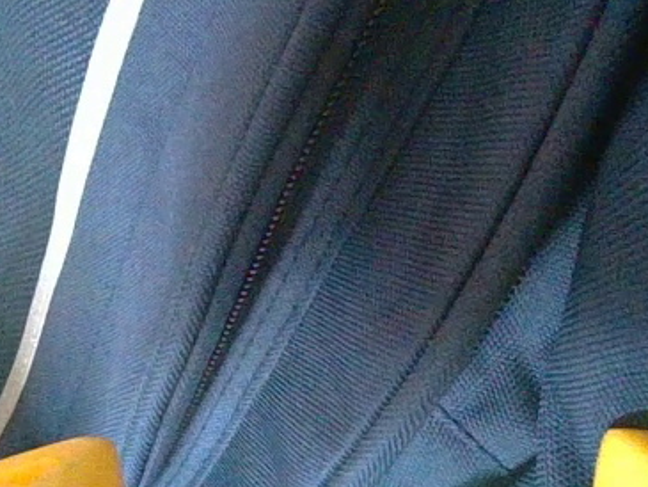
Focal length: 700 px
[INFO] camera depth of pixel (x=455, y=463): 4.7 inches.
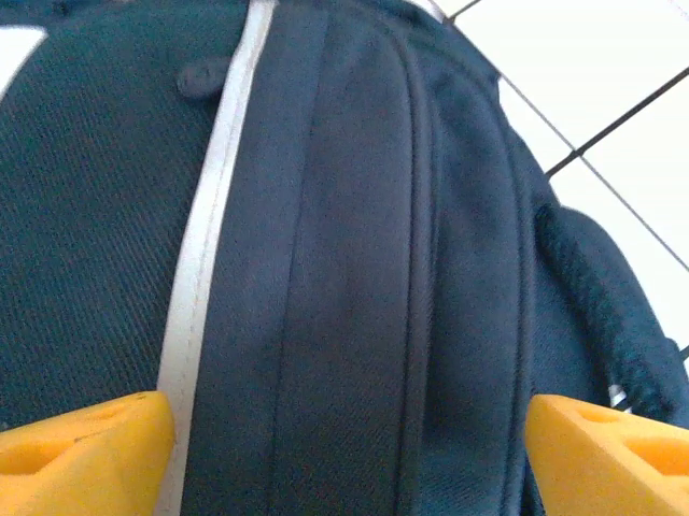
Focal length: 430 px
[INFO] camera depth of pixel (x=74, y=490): 2.4 inches.
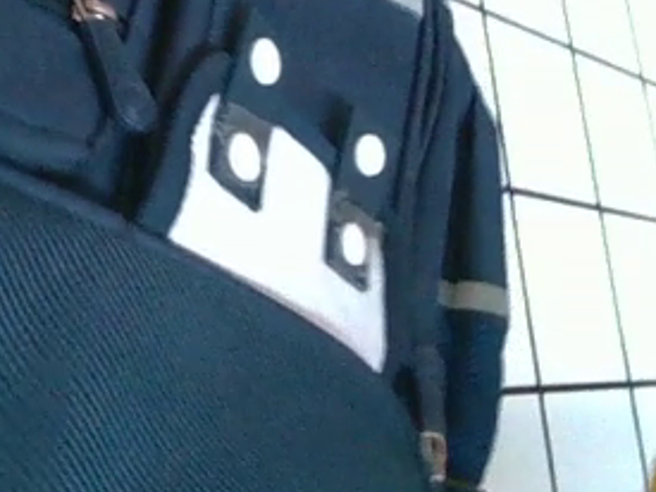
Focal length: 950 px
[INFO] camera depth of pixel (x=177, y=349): 8.7 inches.
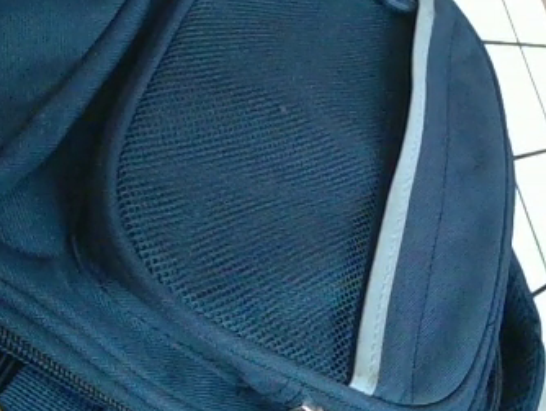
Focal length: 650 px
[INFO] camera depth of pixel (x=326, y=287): 8.1 inches.
